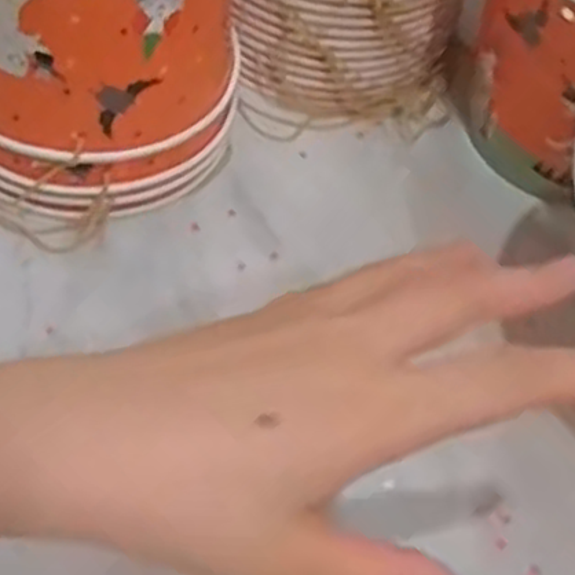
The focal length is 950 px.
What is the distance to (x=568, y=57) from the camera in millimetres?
462

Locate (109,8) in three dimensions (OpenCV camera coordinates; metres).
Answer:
(-0.076, -0.119, 0.393)

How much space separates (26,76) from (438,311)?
0.22 m

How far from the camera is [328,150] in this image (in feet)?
1.77

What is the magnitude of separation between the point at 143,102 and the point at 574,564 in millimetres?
275

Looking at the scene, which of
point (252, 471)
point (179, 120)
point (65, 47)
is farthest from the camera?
point (179, 120)

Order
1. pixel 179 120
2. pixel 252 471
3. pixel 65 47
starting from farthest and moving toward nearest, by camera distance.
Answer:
pixel 179 120 → pixel 65 47 → pixel 252 471

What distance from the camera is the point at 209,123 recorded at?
488mm

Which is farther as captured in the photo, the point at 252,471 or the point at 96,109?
the point at 96,109

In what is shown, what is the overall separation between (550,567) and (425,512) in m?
0.06

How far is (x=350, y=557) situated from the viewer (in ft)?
0.94

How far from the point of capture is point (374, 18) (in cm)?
50.8

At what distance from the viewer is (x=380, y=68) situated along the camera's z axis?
21.38 inches

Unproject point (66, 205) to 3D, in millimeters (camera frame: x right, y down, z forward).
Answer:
(-112, -41, 475)

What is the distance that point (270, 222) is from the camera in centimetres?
50.4

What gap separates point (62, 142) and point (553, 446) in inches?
10.41

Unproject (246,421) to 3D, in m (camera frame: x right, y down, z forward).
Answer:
(-0.012, 0.036, 0.267)

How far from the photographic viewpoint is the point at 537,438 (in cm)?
45.5

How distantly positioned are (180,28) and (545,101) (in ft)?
0.62

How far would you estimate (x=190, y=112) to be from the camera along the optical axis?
46.5cm

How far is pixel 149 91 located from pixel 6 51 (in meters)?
0.07

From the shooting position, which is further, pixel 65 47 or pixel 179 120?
pixel 179 120
